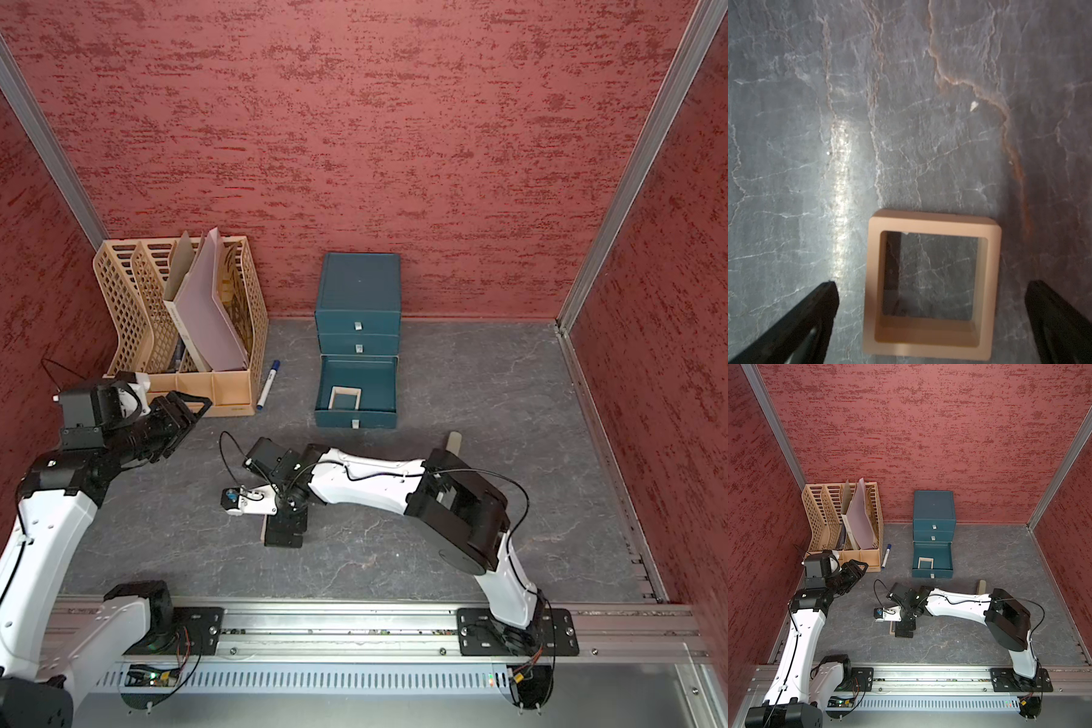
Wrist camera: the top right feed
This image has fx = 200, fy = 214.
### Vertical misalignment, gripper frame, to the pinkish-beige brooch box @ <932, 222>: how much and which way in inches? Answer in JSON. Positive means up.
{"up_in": 0.9}

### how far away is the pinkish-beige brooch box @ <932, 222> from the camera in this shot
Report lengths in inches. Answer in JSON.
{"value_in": 4.1}

